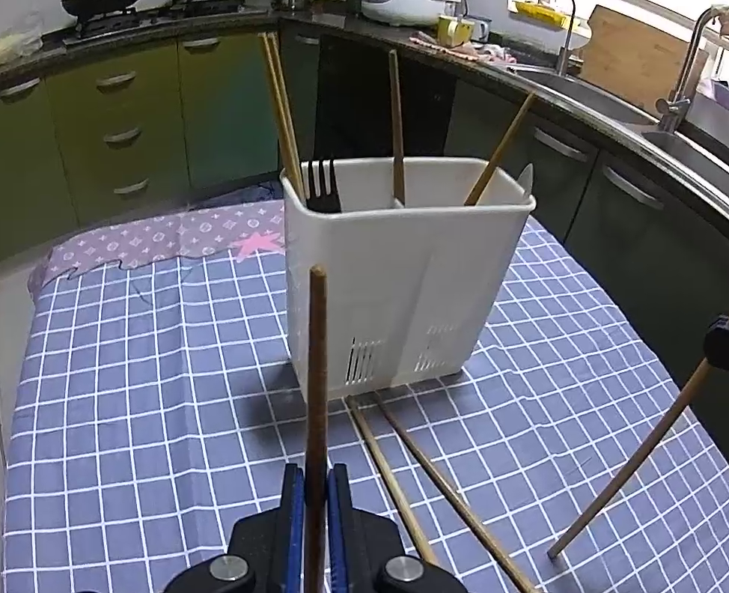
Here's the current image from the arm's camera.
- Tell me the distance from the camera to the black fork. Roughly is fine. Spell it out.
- Twenty-seven centimetres
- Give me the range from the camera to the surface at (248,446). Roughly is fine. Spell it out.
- Twenty-nine centimetres
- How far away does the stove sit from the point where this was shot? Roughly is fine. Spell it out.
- One hundred thirty-three centimetres
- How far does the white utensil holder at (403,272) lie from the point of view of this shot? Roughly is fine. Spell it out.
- Twenty-six centimetres
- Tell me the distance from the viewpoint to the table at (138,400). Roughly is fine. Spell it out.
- Thirty-one centimetres
